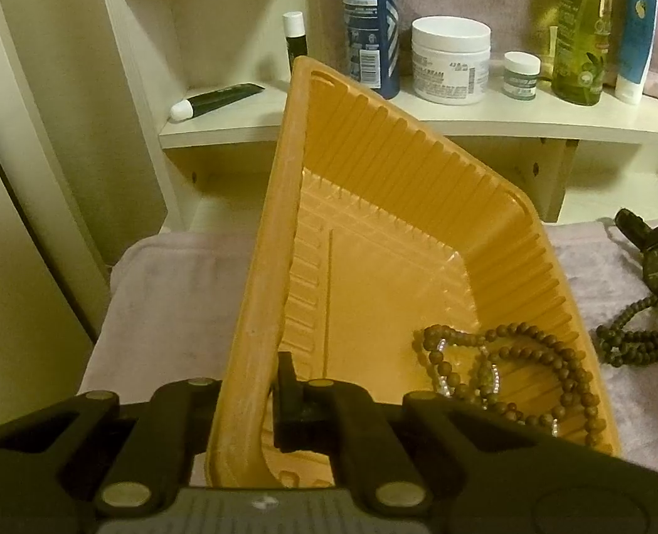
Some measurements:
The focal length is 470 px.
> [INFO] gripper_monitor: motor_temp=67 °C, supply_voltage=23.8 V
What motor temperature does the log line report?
67 °C
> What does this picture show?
A robot gripper is at the edge of a tilted yellow-orange plastic tray with beaded strands in it, in front of a shelf of bottles, jars and tubes.
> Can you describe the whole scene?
A black gripper reaches in from the bottom of the view, with one finger inside the rim of a ribbed orange-yellow tray that holds brown beaded strands. The tray is tilted above a surface covered with pale cloth, and more dark beads lie to the right. Behind it, a white shelf holds bottles, jars and tubes.
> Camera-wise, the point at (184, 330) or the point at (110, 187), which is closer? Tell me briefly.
Closer: the point at (184, 330)
